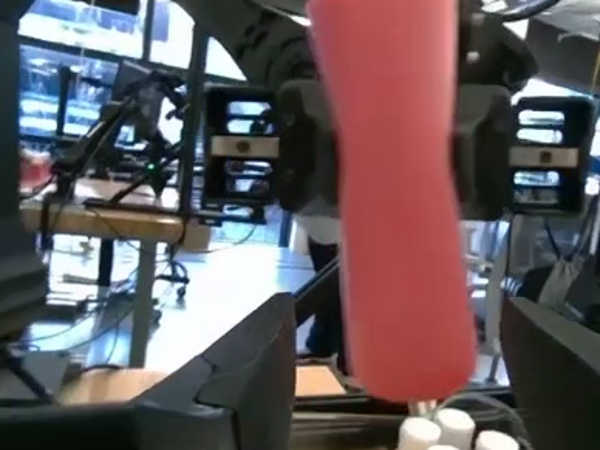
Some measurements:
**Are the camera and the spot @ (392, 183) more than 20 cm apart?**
no

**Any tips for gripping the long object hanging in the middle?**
Close the jaws slowly around its narrower middle and use light force, since it's unclear how soft it is.

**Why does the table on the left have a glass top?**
It doesn't look like glass; the table on the left has a wooden top.

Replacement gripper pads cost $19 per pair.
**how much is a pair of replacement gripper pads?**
$19 per pair

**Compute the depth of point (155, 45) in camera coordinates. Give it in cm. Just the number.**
427.8

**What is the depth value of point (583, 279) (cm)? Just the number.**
53.9

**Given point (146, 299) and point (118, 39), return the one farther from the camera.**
point (118, 39)

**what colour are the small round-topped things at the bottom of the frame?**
They're white.

